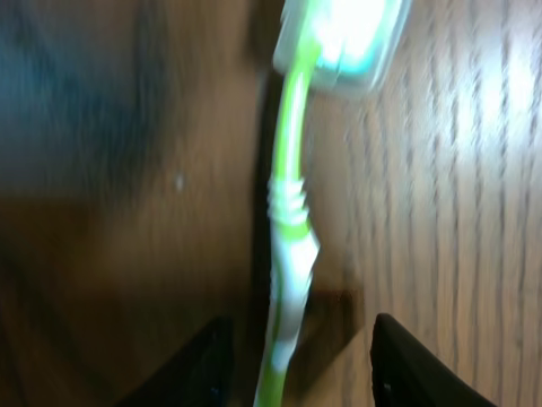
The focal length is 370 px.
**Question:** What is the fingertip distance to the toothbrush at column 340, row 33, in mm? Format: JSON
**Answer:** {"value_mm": 72}

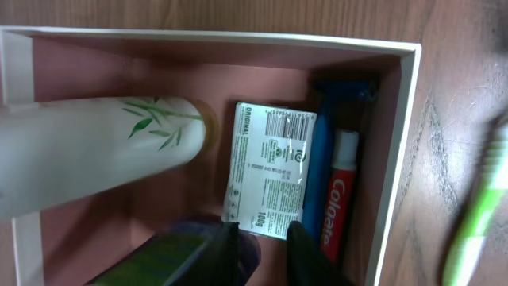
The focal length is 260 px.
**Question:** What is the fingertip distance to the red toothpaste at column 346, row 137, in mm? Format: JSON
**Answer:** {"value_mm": 96}

